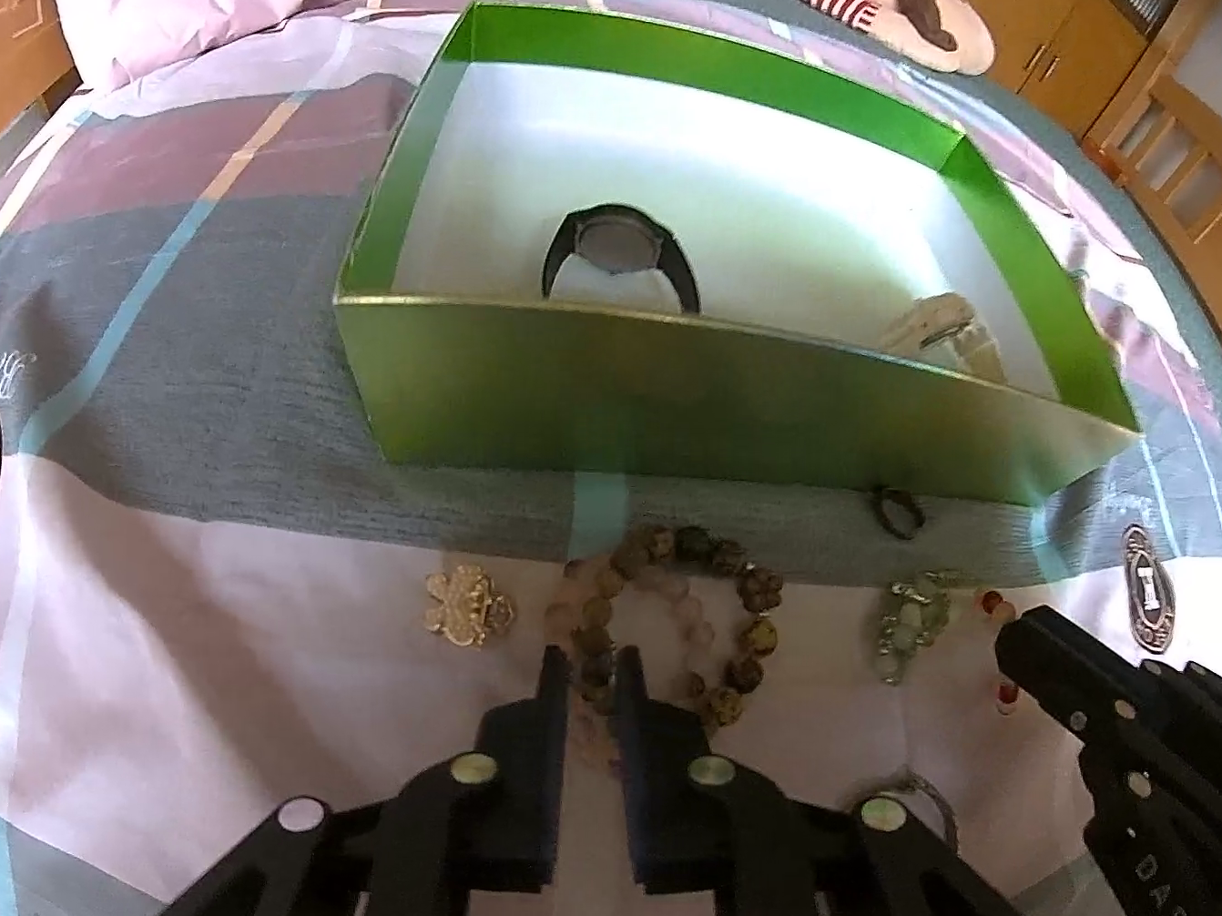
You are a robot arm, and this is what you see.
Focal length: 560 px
| the gold charm est. width | 2 cm |
| depth reading for the black watch | 18 cm |
| the gold charm depth estimate | 15 cm |
| measured depth of the green box | 12 cm |
